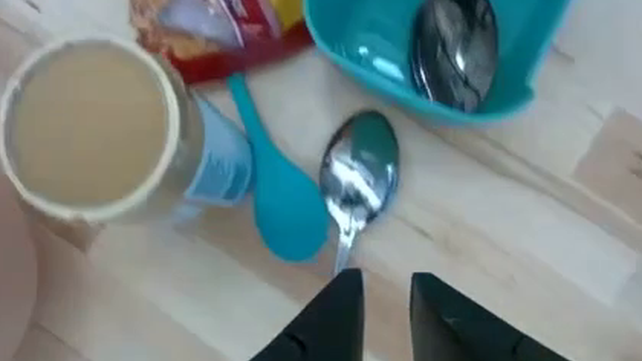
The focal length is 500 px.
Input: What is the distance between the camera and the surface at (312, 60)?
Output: 26.7 centimeters
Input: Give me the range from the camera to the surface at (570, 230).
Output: 24.7 centimeters
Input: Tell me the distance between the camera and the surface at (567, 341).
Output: 24.1 centimeters
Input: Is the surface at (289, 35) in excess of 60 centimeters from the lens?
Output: no
